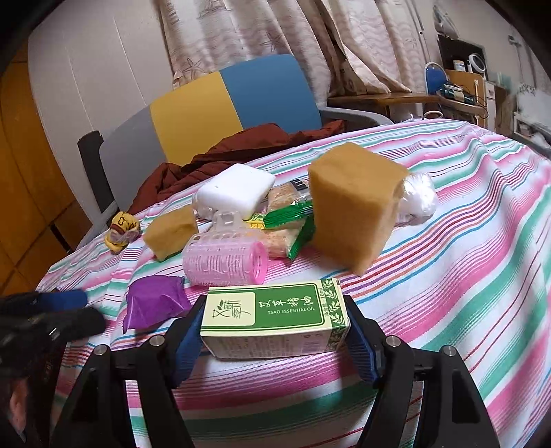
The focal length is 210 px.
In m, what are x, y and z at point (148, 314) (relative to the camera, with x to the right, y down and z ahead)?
(-0.095, 0.055, 0.133)

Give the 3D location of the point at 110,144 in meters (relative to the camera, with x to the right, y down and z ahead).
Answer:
(-0.848, -0.504, 0.763)

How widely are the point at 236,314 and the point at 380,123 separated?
0.680m

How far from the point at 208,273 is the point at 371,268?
4.63 inches

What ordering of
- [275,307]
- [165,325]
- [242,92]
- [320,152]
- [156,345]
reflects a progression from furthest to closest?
[242,92] > [320,152] > [165,325] > [275,307] > [156,345]

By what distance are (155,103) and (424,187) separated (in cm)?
110.0

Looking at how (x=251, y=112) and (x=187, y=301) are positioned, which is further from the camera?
(x=251, y=112)

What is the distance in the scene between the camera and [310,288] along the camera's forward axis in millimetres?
104

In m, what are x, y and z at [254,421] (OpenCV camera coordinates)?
(-0.010, 0.093, 0.080)

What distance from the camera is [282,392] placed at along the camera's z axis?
0.091 m

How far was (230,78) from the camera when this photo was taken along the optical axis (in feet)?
2.448

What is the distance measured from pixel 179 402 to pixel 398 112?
120.3cm

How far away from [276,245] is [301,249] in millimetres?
23

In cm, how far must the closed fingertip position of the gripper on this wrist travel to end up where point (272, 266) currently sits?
4.4

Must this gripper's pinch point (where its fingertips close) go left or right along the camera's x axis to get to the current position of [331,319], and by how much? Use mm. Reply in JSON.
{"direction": "right", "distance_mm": 25}

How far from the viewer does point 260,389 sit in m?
0.094

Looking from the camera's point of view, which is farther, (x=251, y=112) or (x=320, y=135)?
(x=251, y=112)

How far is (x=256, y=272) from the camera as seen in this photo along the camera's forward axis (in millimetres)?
146

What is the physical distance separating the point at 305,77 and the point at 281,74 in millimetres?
201

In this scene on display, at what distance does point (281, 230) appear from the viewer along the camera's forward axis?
171 millimetres

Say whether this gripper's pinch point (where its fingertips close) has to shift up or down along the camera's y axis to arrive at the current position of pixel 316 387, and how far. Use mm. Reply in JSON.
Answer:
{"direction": "down", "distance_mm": 38}

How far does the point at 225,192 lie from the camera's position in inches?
7.62

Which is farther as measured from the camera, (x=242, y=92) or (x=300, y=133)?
(x=242, y=92)

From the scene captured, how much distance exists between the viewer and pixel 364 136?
363 millimetres

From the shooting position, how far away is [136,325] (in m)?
0.126

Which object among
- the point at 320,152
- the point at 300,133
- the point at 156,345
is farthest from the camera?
the point at 300,133

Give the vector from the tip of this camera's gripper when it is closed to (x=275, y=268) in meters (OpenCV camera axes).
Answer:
(0.000, -0.015, 0.038)
